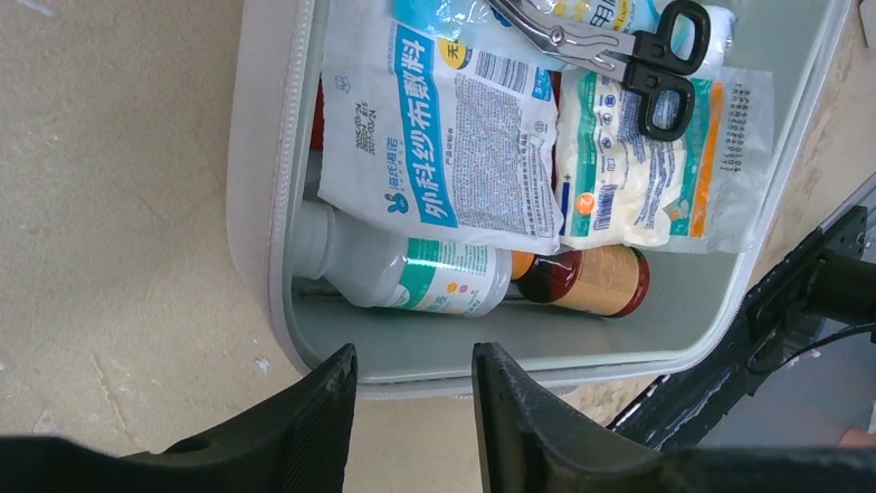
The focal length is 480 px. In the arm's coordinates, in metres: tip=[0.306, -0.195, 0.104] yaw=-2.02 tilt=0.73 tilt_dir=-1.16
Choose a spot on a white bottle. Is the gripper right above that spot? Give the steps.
White bottle: at (390, 271)
Spot straight below the gripper: (368, 306)
Gap right in the image ≈ 0.007 m
Gap up in the image ≈ 0.015 m
Image right, in the arm's axes = (cos(yaw), sin(yaw)) = (cos(-2.02), sin(-2.02)) = (-0.434, -0.901)
Image up, in the arm's axes = (-sin(yaw), cos(yaw)) = (0.901, -0.434)
Move = gap right × image right + gap up × image up = 0.007 × (-0.434, -0.901) + 0.015 × (0.901, -0.434) = (0.010, -0.013) m
New position = tip + move = (0.306, -0.195) + (0.010, -0.013) = (0.316, -0.208) m
Length of the move = √(0.010² + (-0.013)²) = 0.016 m
Lined up (within 0.02 m)? 0.016 < 0.02, so yes
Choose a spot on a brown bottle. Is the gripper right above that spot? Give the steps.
Brown bottle: at (593, 280)
Spot straight below the gripper: (368, 306)
Gap right in the image ≈ 0.120 m
Gap up in the image ≈ -0.008 m (measured in the arm's xy plane; from this camera angle, the point appears above the landing spot)
Image right, in the arm's axes = (cos(yaw), sin(yaw)) = (cos(-2.02), sin(-2.02)) = (-0.434, -0.901)
Image up, in the arm's axes = (-sin(yaw), cos(yaw)) = (0.901, -0.434)
Move = gap right × image right + gap up × image up = 0.120 × (-0.434, -0.901) + (-0.008) × (0.901, -0.434) = (-0.059, -0.105) m
New position = tip + move = (0.306, -0.195) + (-0.059, -0.105) = (0.247, -0.300) m
Length of the move = √((-0.059)² + (-0.105)²) = 0.120 m
Lined up (within 0.02 m)? 0.120 ≥ 0.02, so no
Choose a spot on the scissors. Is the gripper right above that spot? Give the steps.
Scissors: at (581, 44)
Spot straight below the gripper: (368, 306)
Gap right in the image ≈ 0.098 m
Gap up in the image ≈ 0.101 m
Image right, in the arm's axes = (cos(yaw), sin(yaw)) = (cos(-2.02), sin(-2.02)) = (-0.434, -0.901)
Image up, in the arm's axes = (-sin(yaw), cos(yaw)) = (0.901, -0.434)
Move = gap right × image right + gap up × image up = 0.098 × (-0.434, -0.901) + 0.101 × (0.901, -0.434) = (0.048, -0.132) m
New position = tip + move = (0.306, -0.195) + (0.048, -0.132) = (0.354, -0.327) m
Length of the move = √(0.048² + (-0.132)²) = 0.140 m
Lined up (within 0.02 m)? 0.140 ≥ 0.02, so no
